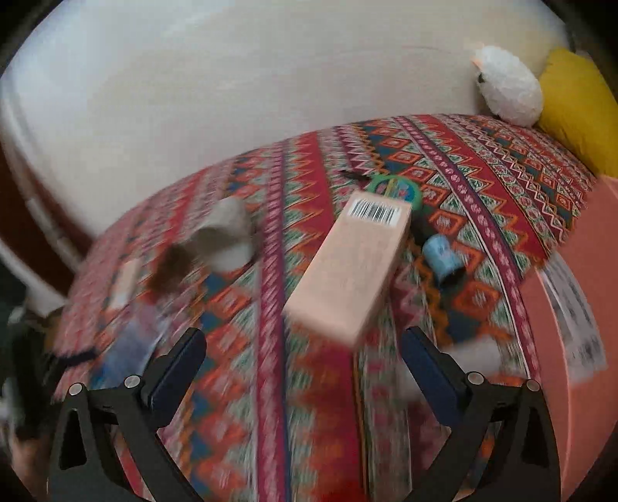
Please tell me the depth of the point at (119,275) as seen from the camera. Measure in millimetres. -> 322mm.
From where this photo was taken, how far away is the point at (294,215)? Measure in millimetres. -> 271mm.
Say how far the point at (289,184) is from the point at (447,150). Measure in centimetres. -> 23.3cm.
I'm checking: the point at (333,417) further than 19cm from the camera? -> No.
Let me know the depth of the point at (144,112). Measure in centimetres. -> 35.8cm.
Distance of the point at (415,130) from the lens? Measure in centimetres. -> 31.9cm.
